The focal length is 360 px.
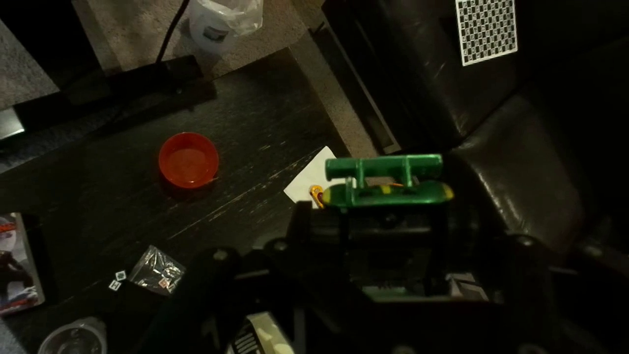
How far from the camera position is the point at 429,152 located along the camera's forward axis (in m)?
1.248

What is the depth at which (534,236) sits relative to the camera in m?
1.213

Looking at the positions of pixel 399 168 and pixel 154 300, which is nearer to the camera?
pixel 399 168

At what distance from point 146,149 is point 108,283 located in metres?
0.287

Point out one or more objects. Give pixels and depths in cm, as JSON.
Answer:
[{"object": "red-orange bowl", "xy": [188, 160], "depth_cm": 81.3}]

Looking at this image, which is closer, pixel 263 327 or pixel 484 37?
pixel 263 327

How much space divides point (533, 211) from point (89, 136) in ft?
4.297

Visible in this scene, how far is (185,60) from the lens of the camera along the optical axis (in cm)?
114.3

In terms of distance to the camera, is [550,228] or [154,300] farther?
[550,228]

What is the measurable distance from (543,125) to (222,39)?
1.148 metres

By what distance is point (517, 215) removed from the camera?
3.918 ft

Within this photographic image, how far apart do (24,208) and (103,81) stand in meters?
0.370

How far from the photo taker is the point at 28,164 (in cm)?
70.8

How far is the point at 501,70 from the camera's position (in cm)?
122.0

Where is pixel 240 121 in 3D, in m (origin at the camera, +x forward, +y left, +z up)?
(0.870, 0.184, 0.140)

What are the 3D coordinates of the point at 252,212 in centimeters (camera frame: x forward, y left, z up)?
(85.9, 15.4, -8.0)

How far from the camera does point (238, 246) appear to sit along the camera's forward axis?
2.758 ft

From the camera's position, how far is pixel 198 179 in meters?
0.809
